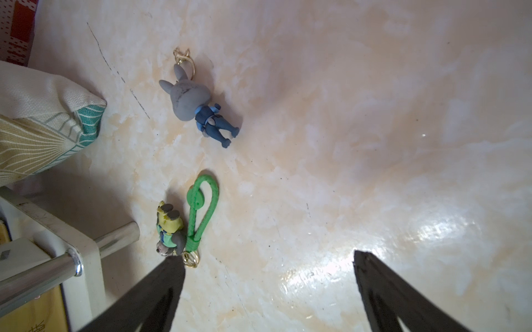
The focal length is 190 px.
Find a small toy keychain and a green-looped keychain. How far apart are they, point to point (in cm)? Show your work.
Small toy keychain: pixel (189, 93), depth ≈ 15.0 cm
Green-looped keychain: pixel (194, 195), depth ≈ 19.8 cm
Gap across the image ≈ 8.5 cm
Depth gap = 19.8 − 15.0 = 4.8 cm
Distance = √(gap across the image² + depth gap²) = √(8.5² + 4.8²) = 9.8 cm
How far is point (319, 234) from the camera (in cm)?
15.3
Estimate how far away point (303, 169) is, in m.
0.150
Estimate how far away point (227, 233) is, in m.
0.195
